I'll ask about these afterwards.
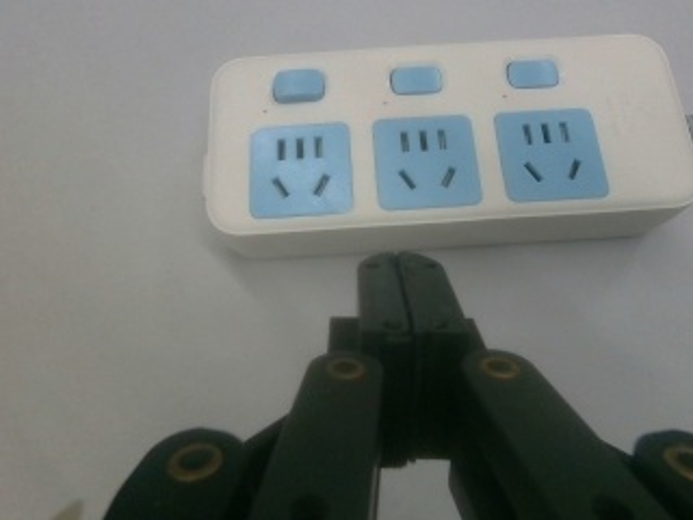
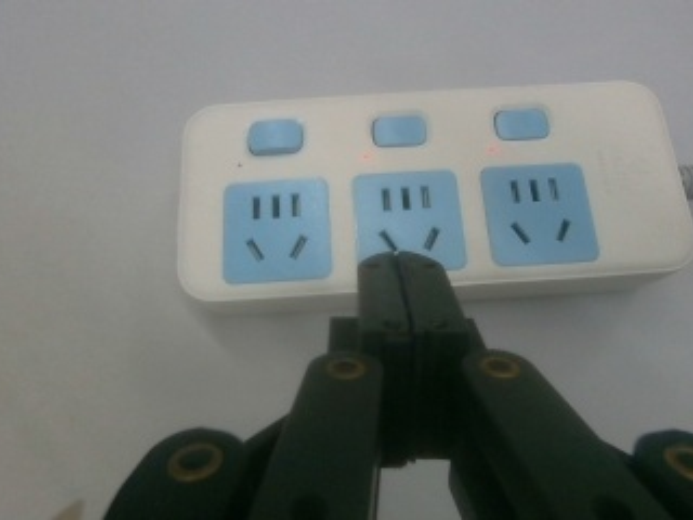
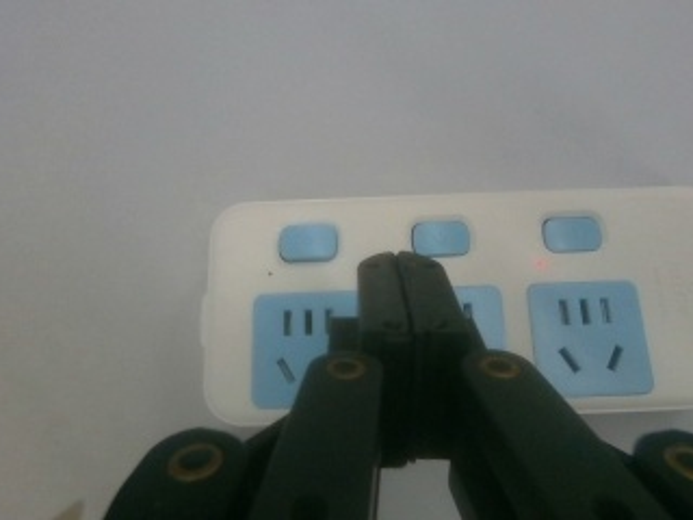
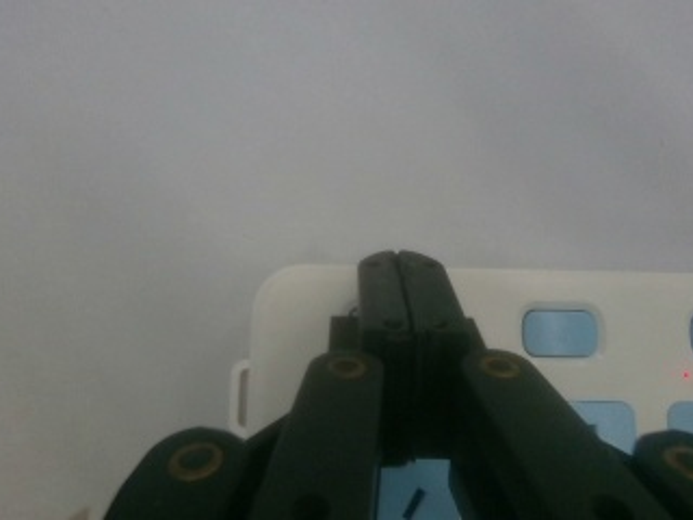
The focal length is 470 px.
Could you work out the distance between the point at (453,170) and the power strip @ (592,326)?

Just about 63 mm.

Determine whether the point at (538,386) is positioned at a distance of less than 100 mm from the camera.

yes

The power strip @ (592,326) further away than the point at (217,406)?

no

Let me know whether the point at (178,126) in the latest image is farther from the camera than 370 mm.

no

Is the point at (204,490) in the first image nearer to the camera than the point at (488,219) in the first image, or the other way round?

The point at (204,490) in the first image is nearer the lens.

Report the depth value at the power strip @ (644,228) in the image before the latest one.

About 148 mm from the camera.

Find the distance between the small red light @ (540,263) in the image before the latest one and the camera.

Looks like 147 mm.

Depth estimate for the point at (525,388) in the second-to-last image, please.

I'd estimate 67 mm.

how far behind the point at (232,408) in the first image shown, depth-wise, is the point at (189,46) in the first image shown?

About 46 mm.

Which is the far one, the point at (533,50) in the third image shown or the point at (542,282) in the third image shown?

The point at (533,50) in the third image shown is deeper.

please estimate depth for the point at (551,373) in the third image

It's 138 mm away.

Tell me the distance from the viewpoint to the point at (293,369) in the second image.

I'd say 168 mm.

